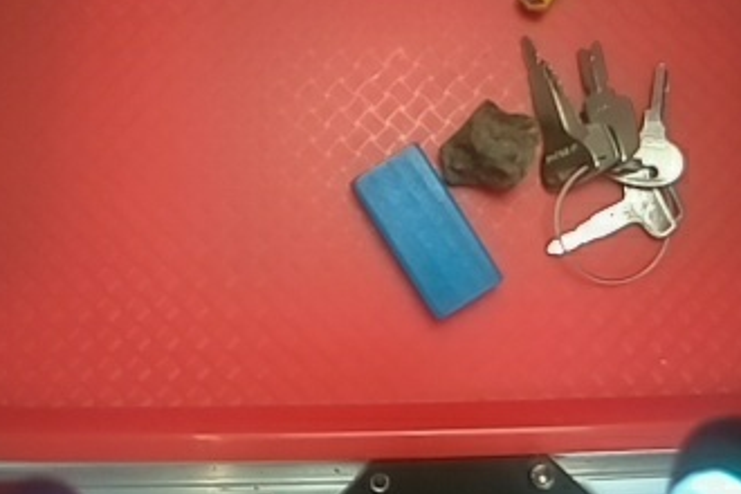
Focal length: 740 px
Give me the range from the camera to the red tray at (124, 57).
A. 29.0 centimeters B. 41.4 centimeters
A

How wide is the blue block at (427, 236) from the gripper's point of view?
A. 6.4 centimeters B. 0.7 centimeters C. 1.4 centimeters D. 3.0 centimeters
D

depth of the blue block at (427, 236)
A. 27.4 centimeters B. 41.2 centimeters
A

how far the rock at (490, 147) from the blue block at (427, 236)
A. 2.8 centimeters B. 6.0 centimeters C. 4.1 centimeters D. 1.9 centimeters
C

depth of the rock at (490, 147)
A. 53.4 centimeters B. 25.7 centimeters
B

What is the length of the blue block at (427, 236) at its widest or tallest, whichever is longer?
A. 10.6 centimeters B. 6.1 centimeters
B

